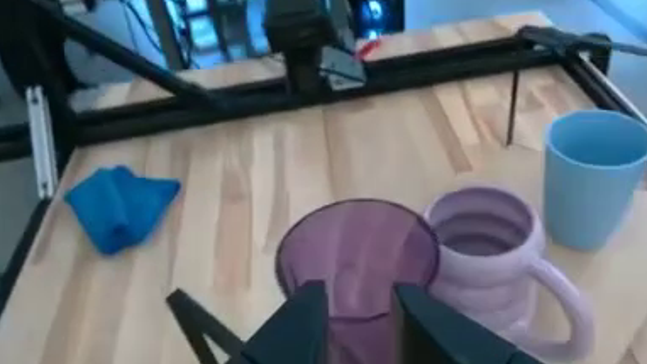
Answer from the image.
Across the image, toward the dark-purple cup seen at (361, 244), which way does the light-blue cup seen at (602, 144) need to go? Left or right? left
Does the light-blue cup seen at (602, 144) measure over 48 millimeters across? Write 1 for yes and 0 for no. 1
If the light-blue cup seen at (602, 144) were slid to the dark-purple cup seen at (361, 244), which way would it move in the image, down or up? down
